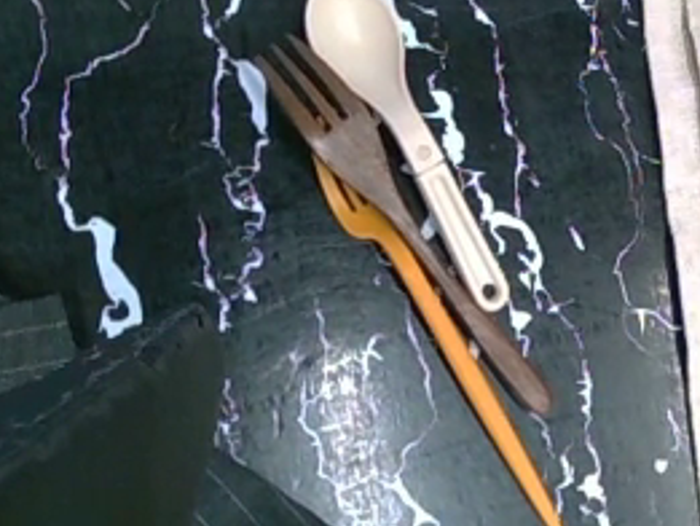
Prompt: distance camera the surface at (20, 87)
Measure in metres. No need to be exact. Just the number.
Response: 0.36

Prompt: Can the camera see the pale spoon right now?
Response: yes

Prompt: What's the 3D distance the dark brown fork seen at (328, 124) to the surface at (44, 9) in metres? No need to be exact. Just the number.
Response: 0.10

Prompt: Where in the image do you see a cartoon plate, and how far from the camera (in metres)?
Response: cartoon plate not visible

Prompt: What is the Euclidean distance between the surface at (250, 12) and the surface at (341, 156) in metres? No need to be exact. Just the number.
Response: 0.06

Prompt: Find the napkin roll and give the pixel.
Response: can't see any napkin roll

